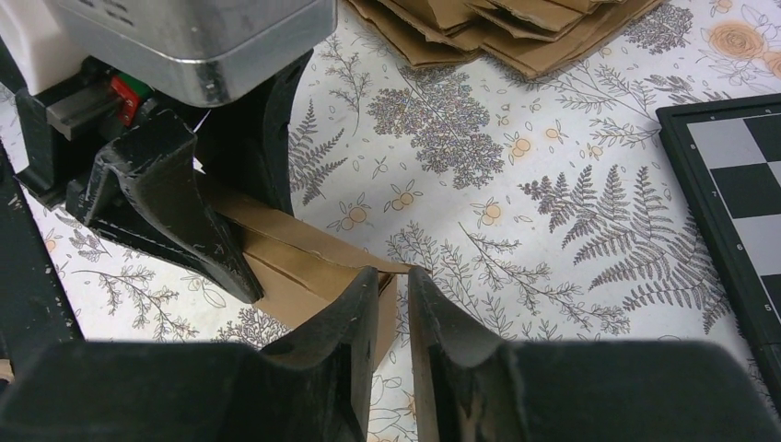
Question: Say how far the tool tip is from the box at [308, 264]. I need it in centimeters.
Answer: Looks like 3.8 cm.

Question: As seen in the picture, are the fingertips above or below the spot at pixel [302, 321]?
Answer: In the picture, the fingertips are above the spot at pixel [302, 321].

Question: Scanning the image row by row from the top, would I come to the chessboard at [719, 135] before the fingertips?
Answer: Yes.

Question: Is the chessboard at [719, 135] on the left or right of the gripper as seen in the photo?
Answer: Confirmed: right.

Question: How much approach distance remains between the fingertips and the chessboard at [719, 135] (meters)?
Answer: About 0.130 m, forward only.

